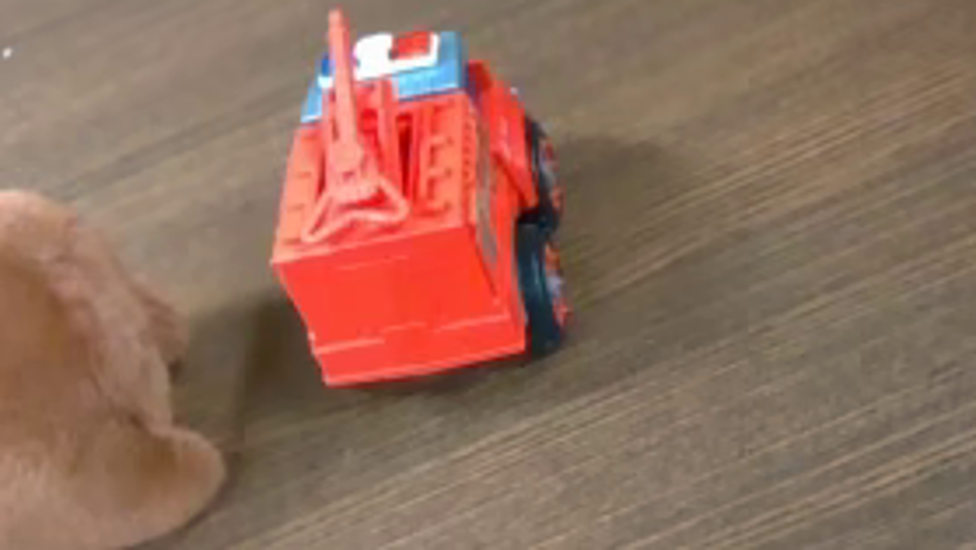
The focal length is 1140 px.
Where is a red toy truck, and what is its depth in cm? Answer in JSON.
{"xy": [421, 211], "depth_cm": 24.4}
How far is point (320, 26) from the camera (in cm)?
43.7
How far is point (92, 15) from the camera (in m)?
0.49
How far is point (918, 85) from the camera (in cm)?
33.0
